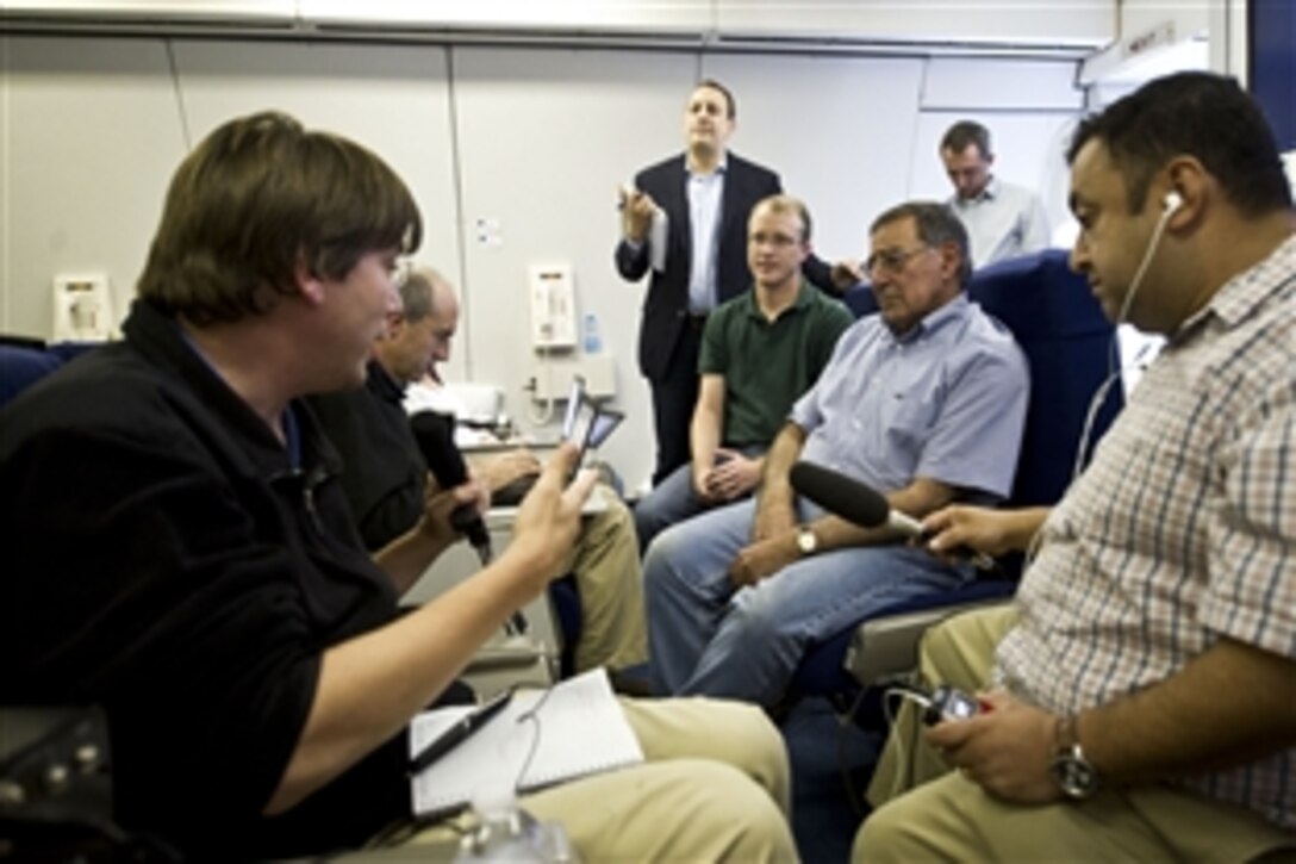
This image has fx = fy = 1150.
Input: the khaki trousers at x=609, y=589 vs the wristwatch at x=1072, y=763, which is further away
Output: the khaki trousers
Input: What is the real-world size of the spiral notepad at its longest?
Output: 20.2 centimeters
Input: How far away does the black microphone at x=452, y=479 sit from the point where this was shot?
Output: 129.6 centimeters
